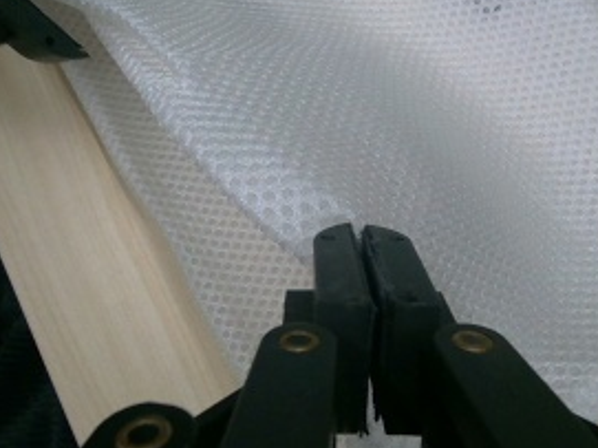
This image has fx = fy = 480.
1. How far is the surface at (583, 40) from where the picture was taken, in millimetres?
Roughly 177 mm
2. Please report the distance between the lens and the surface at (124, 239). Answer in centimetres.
Roughly 18.4 cm
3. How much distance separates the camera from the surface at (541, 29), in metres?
Roughly 0.183 m
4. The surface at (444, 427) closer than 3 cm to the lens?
No
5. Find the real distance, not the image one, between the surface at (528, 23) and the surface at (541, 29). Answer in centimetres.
Roughly 0.6 cm
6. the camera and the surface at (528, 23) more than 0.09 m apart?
Yes
